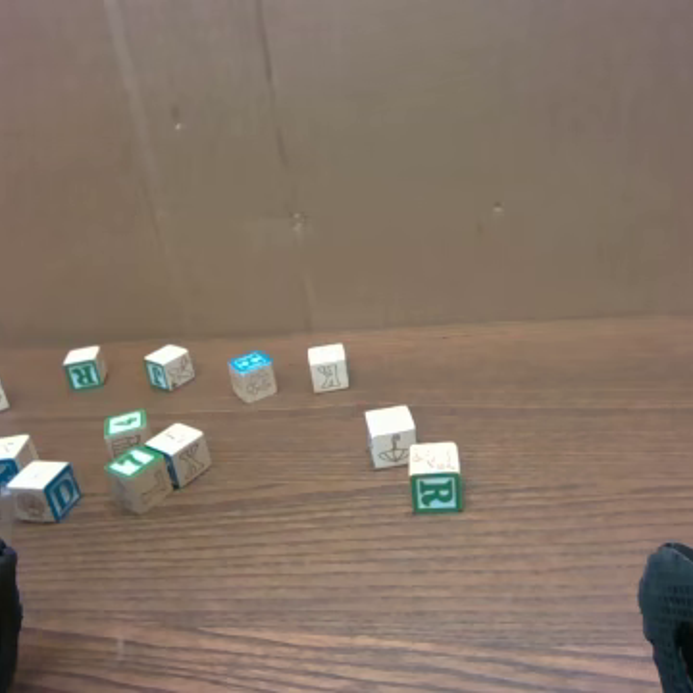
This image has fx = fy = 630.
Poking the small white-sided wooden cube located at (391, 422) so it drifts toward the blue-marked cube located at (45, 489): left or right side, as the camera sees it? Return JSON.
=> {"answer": "right"}
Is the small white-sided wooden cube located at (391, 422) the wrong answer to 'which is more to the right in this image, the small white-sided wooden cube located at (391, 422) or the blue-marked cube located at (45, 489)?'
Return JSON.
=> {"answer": "no"}
